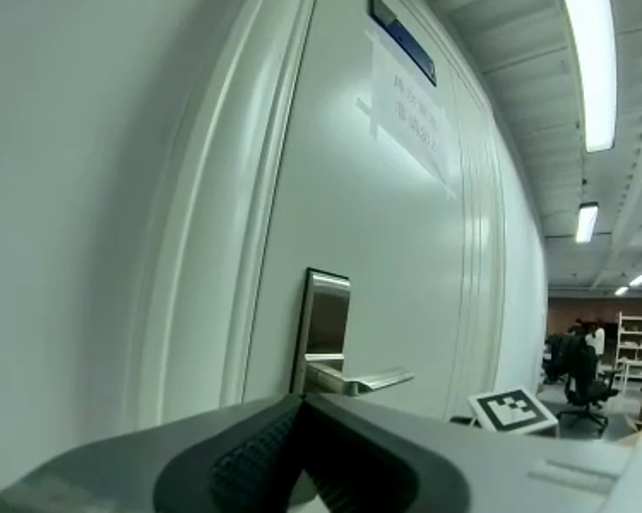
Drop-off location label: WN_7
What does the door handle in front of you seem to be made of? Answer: It seems to be made of shiny, silver-coloured metal.
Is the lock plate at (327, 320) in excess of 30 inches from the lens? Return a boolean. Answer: false
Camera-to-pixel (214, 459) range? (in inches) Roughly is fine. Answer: 2
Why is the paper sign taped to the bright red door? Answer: The door with the paper sign is not red; it is a pale, whitish colour.
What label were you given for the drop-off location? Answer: WN_7
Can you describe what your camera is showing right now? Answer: Your gripper is in front of a pale door with a metal lever handle and a paper sign taped to it, while a room with ceiling lights, a dark office chair and shelves stretches away on the right.
